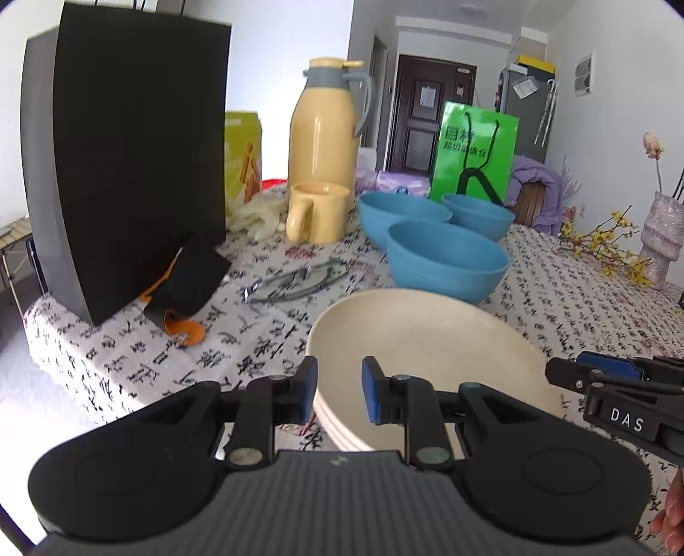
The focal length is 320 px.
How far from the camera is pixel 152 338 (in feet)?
0.851

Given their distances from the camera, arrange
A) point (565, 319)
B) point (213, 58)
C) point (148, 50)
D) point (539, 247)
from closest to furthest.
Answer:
point (148, 50), point (213, 58), point (565, 319), point (539, 247)

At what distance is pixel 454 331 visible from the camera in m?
0.282

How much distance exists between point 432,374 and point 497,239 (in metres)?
0.394

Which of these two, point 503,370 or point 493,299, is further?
point 493,299

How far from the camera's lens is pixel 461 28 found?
3179 mm

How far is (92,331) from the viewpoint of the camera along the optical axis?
0.249 m

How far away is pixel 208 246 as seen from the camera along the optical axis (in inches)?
15.10

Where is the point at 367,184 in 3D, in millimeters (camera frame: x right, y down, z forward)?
(62, -240, 735)

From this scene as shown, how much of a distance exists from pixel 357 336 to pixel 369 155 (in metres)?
0.610

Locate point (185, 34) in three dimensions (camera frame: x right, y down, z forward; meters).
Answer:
(-0.176, -0.284, 0.245)

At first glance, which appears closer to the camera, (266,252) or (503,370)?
(503,370)

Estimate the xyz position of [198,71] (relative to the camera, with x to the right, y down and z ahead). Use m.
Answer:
(-0.171, -0.255, 0.291)

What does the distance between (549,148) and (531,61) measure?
3.163 ft

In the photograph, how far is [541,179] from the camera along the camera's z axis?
1.098m

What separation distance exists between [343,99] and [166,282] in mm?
439

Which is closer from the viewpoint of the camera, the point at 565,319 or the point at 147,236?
the point at 147,236

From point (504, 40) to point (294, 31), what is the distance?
301.5 centimetres

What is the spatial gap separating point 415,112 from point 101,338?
199.24 inches

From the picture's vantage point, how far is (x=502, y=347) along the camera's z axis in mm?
258

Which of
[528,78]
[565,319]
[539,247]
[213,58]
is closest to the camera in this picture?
[213,58]

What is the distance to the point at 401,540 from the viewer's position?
3.7cm

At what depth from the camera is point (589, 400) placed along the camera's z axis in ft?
0.412
